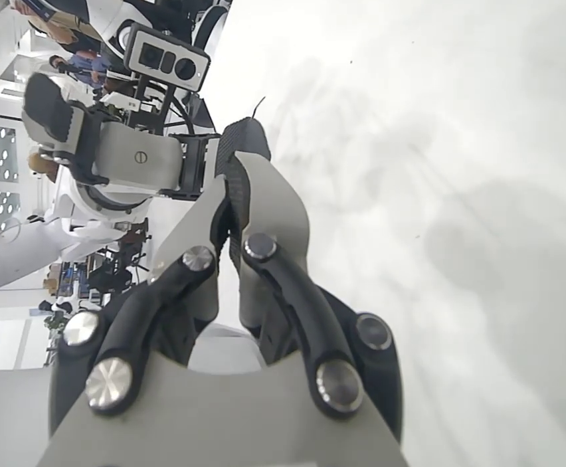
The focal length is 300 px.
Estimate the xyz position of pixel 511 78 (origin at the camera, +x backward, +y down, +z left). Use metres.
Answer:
(-0.136, -0.073, -0.105)

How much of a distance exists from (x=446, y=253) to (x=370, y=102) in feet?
0.360

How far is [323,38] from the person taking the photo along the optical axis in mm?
239

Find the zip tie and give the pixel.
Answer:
(260, 106)

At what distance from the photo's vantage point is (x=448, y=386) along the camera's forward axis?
0.569 feet

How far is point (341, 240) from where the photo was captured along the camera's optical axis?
0.775 ft

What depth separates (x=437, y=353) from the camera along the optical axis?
0.178 meters

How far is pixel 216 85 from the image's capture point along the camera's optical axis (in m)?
0.477

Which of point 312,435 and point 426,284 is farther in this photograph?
point 426,284

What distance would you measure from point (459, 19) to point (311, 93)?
0.129 metres

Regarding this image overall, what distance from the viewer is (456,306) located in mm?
168

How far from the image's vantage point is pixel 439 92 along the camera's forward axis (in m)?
0.164

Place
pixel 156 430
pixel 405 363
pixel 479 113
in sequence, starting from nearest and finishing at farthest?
pixel 156 430, pixel 479 113, pixel 405 363

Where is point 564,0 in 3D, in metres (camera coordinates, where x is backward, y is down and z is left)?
(-0.118, -0.097, -0.116)

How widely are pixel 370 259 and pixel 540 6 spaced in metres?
0.155

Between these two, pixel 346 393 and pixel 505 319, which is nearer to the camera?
pixel 346 393

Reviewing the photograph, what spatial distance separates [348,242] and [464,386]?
97 millimetres

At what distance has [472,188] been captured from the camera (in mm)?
156
